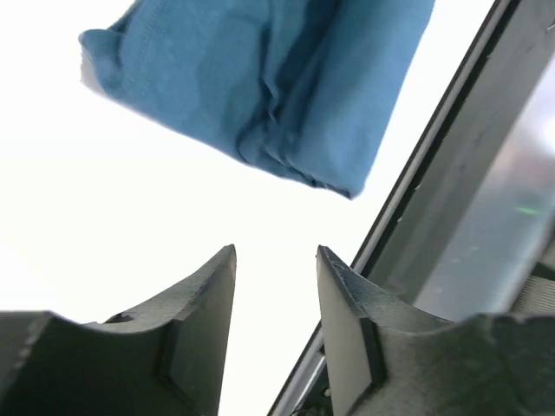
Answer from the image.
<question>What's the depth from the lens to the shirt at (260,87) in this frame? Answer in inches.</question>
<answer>7.7</answer>
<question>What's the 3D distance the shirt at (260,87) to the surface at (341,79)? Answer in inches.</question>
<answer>1.9</answer>
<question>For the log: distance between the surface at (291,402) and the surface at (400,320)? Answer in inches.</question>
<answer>13.4</answer>
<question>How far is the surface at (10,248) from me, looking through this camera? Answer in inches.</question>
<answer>6.0</answer>
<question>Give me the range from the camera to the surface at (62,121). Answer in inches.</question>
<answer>5.8</answer>
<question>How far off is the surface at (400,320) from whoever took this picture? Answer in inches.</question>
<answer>2.8</answer>
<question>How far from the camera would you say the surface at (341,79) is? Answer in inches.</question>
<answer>6.8</answer>
